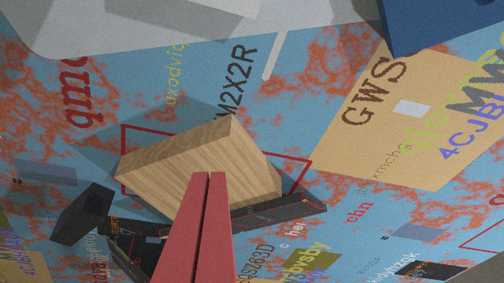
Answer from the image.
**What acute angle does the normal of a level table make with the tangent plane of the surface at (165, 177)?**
about 90°

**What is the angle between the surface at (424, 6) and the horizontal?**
about 0°

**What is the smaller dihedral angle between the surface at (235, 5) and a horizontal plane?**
about 0°

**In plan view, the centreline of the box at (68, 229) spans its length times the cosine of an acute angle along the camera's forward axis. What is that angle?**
about 43°

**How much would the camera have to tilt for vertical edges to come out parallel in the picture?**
about 43°

